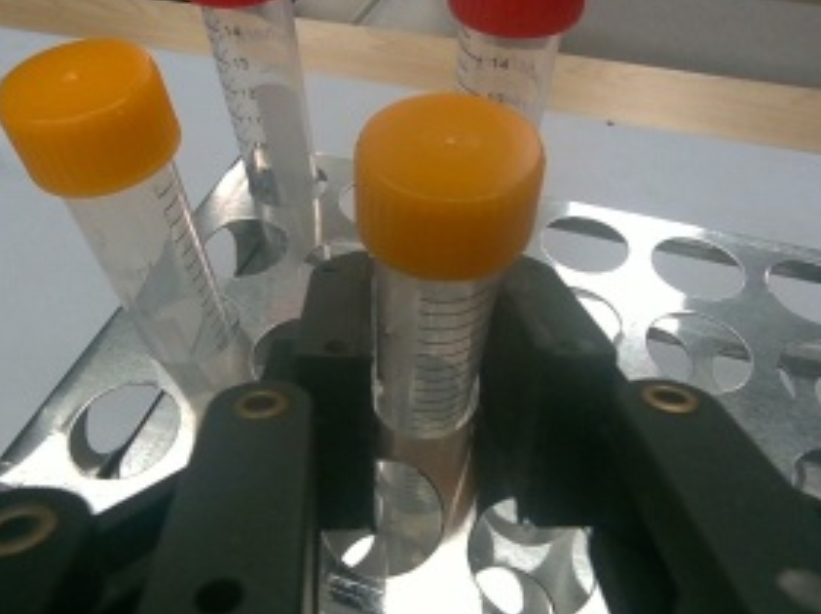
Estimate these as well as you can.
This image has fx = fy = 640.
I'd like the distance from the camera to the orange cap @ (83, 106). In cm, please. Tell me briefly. The orange cap @ (83, 106) has a depth from the camera of 7.7 cm.
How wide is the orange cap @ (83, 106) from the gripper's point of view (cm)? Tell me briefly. To grasp the orange cap @ (83, 106), the gripper must open about 2.0 cm.
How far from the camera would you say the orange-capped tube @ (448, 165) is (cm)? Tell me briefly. The estimated depth of the orange-capped tube @ (448, 165) from the camera is 6.0 cm.
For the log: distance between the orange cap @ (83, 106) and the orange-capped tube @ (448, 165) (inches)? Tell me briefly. The estimated distance from the orange-capped tube @ (448, 165) to the orange cap @ (83, 106) is 1.9 in.
